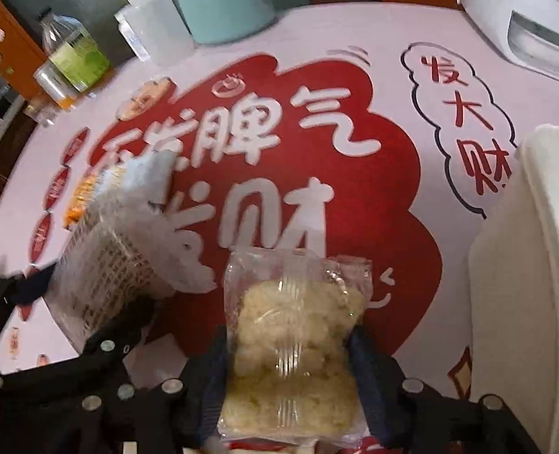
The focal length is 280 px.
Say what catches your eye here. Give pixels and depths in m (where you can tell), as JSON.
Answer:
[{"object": "white bin", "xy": [516, 263], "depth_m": 0.075}, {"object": "white appliance", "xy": [557, 9]}, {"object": "white squeeze bottle", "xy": [151, 28]}, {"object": "pink-and-red mat", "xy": [336, 170], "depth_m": 0.181}, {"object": "green-labelled bottle", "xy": [77, 56]}]

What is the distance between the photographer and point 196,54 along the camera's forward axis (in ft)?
1.02

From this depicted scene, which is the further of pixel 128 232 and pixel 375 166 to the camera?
pixel 375 166

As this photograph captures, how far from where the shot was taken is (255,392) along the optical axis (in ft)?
0.30

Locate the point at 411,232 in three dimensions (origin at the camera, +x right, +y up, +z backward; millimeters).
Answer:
(77, -2, -152)

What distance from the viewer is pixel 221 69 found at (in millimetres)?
274

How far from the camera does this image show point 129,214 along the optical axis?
0.488 feet

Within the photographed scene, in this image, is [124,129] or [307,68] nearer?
[307,68]

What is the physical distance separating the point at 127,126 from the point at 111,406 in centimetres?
30.2

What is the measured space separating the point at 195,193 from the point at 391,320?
15.7 centimetres

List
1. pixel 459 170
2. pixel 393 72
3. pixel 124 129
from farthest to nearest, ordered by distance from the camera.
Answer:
pixel 124 129 → pixel 393 72 → pixel 459 170

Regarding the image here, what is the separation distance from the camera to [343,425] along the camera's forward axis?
0.09m

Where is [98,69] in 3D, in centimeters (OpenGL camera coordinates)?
(-29.4, 26.6, -33.8)

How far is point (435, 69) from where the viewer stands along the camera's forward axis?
0.21 m

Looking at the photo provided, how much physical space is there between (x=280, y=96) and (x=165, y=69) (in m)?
0.21

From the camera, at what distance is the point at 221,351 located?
3.65 inches

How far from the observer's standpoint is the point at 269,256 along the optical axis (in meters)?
0.12

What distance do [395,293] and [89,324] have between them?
173mm
